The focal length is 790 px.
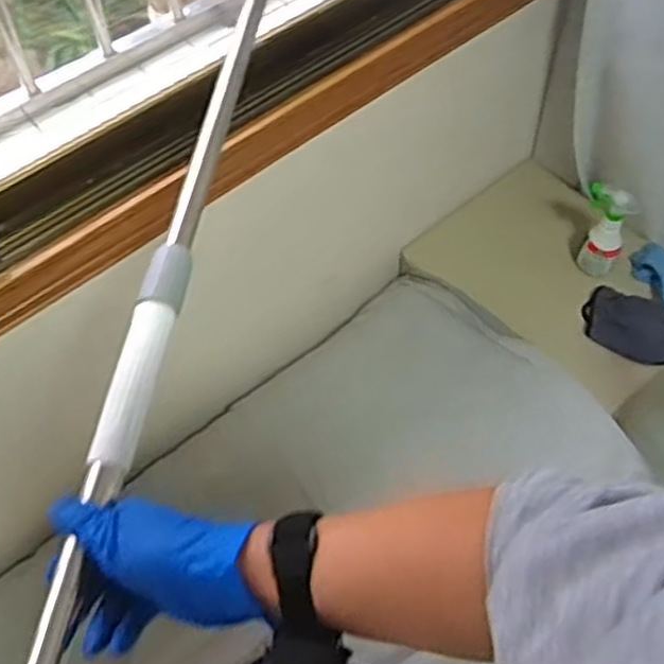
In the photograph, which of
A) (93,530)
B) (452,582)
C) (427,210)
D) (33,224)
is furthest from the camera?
(427,210)

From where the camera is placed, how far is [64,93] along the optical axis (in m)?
1.098

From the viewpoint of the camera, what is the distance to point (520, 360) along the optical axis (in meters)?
1.340

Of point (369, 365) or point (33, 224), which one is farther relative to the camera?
point (369, 365)

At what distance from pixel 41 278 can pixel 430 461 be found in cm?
62.3

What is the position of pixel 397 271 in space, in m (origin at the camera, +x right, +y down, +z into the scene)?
(0.130, -0.126, 1.583)

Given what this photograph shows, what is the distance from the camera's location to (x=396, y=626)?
42.9cm

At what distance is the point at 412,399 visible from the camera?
1269 mm

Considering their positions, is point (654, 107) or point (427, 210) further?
point (427, 210)

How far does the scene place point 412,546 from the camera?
0.433 m

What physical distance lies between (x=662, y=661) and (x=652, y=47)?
4.048 ft

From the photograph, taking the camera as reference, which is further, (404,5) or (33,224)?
(404,5)

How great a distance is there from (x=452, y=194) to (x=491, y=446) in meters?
0.545

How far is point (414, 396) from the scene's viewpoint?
127.2cm

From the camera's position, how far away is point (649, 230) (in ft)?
4.989

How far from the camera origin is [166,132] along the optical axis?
0.972 m

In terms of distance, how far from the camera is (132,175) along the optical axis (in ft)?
3.227

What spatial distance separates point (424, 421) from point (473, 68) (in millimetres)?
681

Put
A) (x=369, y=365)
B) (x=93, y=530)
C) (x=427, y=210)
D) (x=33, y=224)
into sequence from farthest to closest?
1. (x=427, y=210)
2. (x=369, y=365)
3. (x=33, y=224)
4. (x=93, y=530)

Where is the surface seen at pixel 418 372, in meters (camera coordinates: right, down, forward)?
(0.137, 0.060, 1.293)

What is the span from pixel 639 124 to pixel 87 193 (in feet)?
3.169

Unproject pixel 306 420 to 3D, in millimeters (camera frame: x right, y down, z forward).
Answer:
(-43, 135, 1285)

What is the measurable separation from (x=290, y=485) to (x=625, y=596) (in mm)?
986
